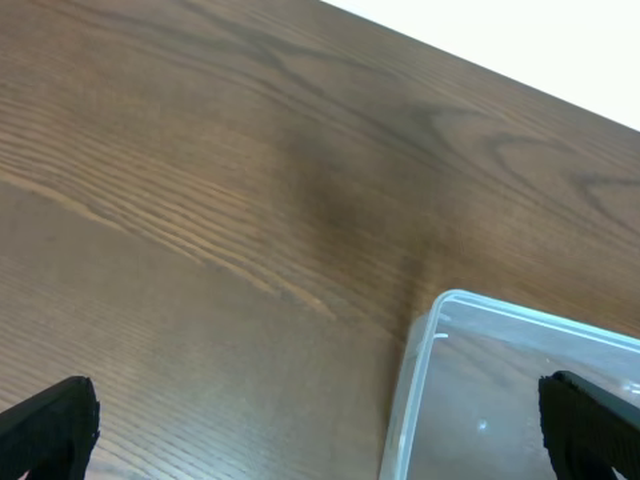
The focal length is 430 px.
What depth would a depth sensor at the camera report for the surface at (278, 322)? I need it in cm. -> Its depth is about 40.7 cm.
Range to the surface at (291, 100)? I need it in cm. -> Around 48.2 cm.
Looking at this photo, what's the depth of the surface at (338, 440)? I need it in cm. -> It's about 38.1 cm away.
